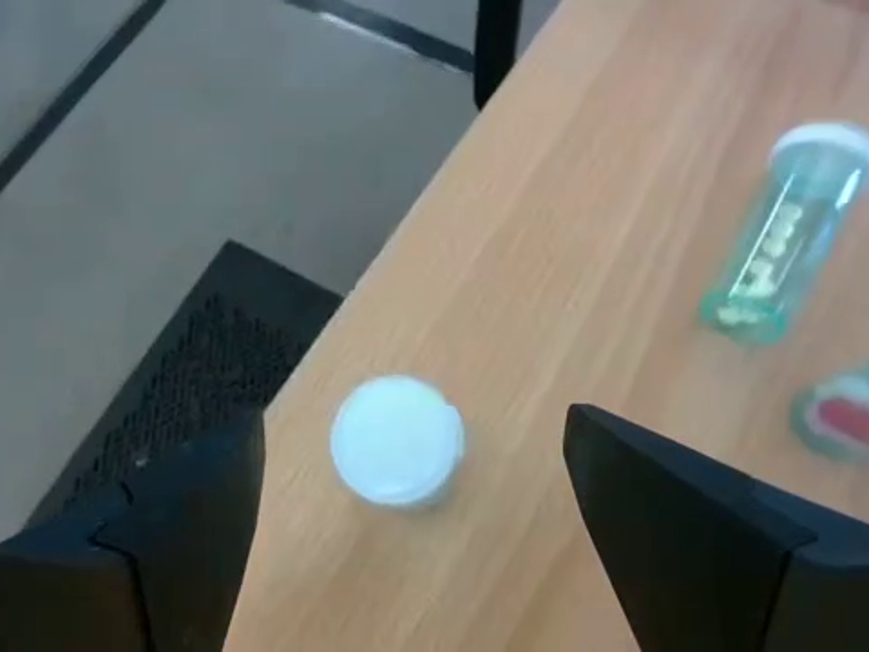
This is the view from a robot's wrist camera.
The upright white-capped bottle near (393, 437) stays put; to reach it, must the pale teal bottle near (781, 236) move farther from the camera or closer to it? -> Closer.
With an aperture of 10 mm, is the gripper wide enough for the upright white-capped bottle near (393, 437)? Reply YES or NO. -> NO.
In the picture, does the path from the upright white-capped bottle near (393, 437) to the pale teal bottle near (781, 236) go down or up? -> Up.
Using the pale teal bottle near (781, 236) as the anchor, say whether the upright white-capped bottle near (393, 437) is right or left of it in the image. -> Left.
